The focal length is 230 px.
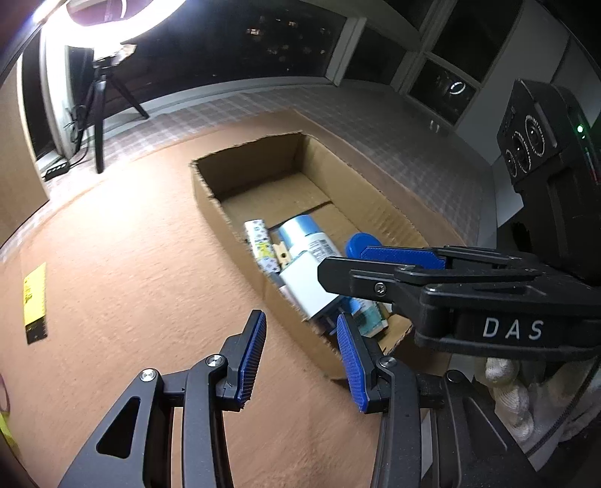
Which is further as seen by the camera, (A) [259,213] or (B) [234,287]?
(A) [259,213]

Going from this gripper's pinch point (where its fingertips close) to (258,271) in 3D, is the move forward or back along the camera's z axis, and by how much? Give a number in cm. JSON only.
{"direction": "forward", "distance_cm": 4.8}

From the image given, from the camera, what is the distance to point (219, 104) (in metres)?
0.423

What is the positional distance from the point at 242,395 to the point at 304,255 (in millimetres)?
134

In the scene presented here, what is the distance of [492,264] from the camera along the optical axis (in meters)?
0.100

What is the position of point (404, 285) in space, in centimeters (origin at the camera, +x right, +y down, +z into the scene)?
(3.8, 1.1, 7.9)

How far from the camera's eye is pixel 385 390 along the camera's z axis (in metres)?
0.063

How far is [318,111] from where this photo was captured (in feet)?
1.677

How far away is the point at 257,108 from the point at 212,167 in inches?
12.46

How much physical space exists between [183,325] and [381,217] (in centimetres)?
24.5

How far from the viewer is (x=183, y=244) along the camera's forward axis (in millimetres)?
229

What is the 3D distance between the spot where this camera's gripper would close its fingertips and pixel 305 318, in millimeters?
26

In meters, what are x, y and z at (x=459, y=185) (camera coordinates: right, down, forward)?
(0.449, -0.201, 0.527)

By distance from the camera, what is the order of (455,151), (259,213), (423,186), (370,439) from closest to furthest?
1. (370,439)
2. (259,213)
3. (423,186)
4. (455,151)

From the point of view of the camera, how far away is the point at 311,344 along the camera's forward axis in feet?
0.571

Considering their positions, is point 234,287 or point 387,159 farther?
point 387,159

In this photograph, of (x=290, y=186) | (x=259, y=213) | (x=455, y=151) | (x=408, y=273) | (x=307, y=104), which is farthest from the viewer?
(x=455, y=151)

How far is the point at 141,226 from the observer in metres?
0.224

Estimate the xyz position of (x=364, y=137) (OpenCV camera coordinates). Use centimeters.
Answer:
(14.8, -27.9, 48.3)

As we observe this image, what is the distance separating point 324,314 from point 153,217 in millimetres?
224

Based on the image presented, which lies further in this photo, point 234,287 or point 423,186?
point 423,186

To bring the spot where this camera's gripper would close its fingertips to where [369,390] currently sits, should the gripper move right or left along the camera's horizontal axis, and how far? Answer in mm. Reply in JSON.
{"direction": "right", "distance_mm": 22}

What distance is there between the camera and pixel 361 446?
0.161m

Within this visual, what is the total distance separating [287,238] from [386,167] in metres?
0.318

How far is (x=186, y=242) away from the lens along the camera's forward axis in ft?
0.757

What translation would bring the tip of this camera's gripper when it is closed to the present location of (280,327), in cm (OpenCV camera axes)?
(-2.0, 3.3, 8.0)

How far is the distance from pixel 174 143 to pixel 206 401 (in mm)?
395
